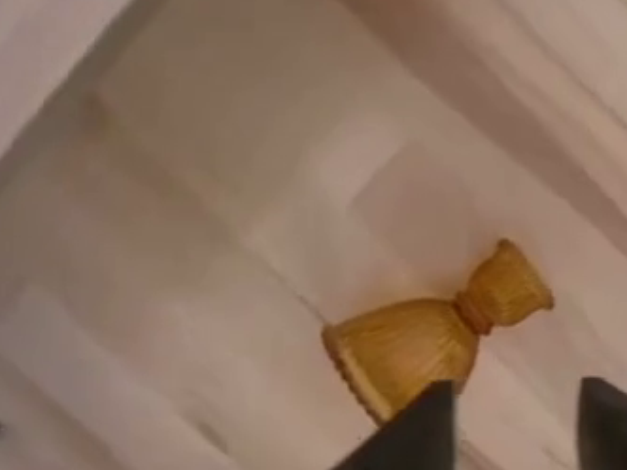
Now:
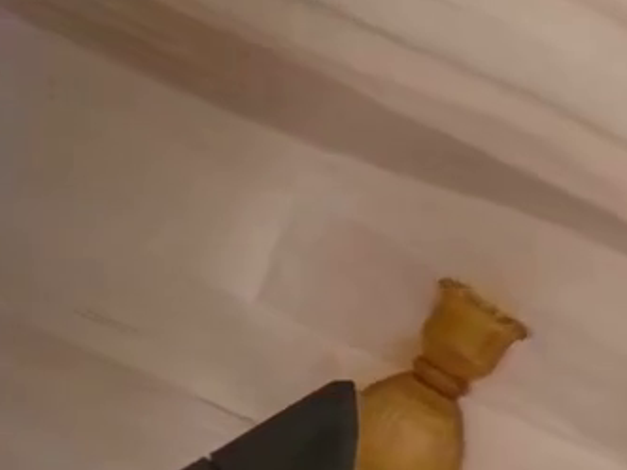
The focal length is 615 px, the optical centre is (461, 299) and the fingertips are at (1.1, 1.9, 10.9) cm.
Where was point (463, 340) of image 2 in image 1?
[500, 291]
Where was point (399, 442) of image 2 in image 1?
[417, 355]
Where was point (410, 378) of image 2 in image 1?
[449, 306]
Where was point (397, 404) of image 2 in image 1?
[430, 324]
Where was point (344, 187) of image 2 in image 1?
[448, 137]
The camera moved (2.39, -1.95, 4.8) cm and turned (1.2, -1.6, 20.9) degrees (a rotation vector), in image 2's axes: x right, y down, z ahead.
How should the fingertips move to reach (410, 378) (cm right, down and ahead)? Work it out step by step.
Match in image 1: (449, 306)
Lens distortion: small
Corrected for the turn = (449, 306) rotated by (-1.2, 1.6, -20.9) degrees = (471, 319)
Parallax in x = 471 − 410 = 61 px
Pixels from centre = 471 − 461 = 10 px
Depth = (focal length × move right − pixels from centre × move ahead) / parallax = (615 × 2.39 − 10 × 4.8) / 61 = (1469.85 − 48) / 61 = 1421.85 / 61 = 23.3 cm
Right of the camera = (x − centre x) × depth / focal length = (410 − 461) × 23.3 / 615 = -1.9 cm
Down from the camera = (y − centre y) × depth / focal length = (378 − 299) × 23.3 / 615 = 3.0 cm
Offset = (right, down, depth) − fingertips = (-1.9, 3.0, 23.3) − (1.1, 1.9, 10.9) = (-3.0, 1.1, 12.4) cm
Would closing now pinch that exact spot? no
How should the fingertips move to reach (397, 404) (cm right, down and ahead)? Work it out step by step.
Match in image 1: (430, 324)
Lens distortion: small
Corrected for the turn = (430, 324) rotated by (-1.2, 1.6, -20.9) degrees = (460, 343)
Parallax in x = 460 − 397 = 63 px
Pixels from centre = 460 − 461 = -1 px
Depth = (focal length × move right − pixels from centre × move ahead) / parallax = (615 × 2.39 − (-1) × 4.8) / 63 = (1469.85 − (-4.8)) / 63 = 1474.65 / 63 = 23.4 cm
Right of the camera = (x − centre x) × depth / focal length = (397 − 461) × 23.4 / 615 = -2.4 cm
Down from the camera = (y − centre y) × depth / focal length = (404 − 299) × 23.4 / 615 = 4.0 cm
Offset = (right, down, depth) − fingertips = (-2.4, 4.0, 23.4) − (1.1, 1.9, 10.9) = (-3.5, 2.1, 12.5) cm
Would closing now pinch that exact spot? no
